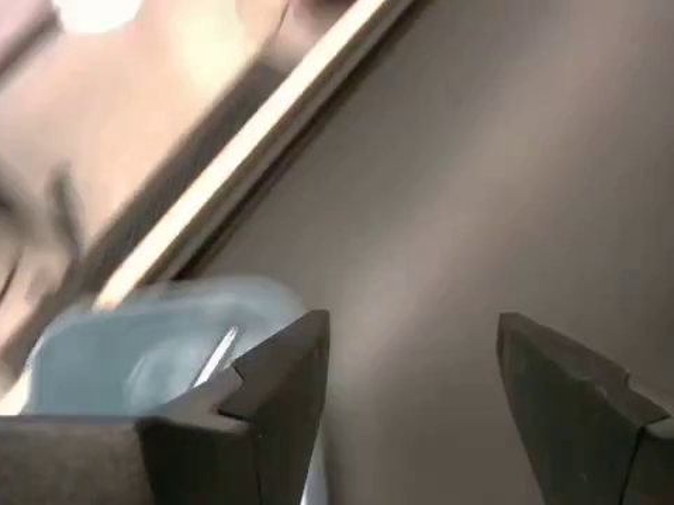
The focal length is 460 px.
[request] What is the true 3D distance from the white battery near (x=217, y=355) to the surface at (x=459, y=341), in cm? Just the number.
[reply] 16.7
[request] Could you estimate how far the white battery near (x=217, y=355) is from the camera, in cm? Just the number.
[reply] 32.2
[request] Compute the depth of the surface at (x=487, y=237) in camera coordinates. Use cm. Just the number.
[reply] 32.0
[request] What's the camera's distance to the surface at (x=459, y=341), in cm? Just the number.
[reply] 30.4
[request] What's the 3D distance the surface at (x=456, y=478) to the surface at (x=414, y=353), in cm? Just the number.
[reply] 8.3
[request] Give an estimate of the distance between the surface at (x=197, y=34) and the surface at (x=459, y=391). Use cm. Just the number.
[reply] 38.2
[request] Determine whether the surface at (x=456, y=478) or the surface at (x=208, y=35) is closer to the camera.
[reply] surface at (x=456, y=478)
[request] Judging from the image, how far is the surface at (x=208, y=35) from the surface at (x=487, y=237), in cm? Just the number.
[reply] 30.9
